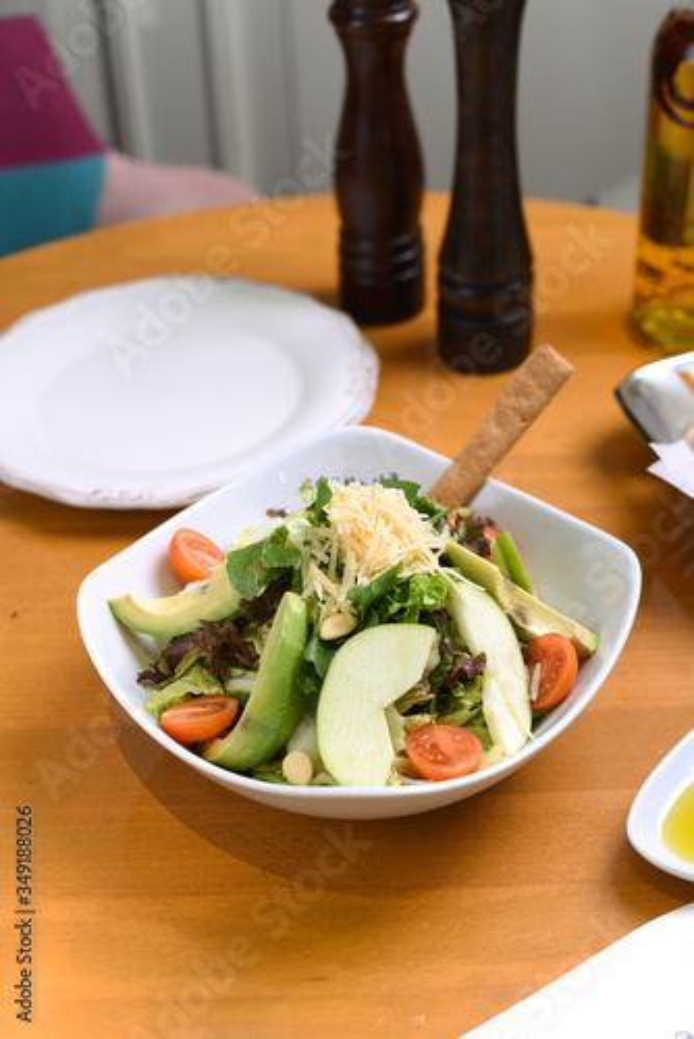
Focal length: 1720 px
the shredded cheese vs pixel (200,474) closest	the shredded cheese
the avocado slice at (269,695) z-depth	695 mm
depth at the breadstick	838 mm
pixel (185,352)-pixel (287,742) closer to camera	pixel (287,742)
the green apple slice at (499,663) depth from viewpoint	722 mm
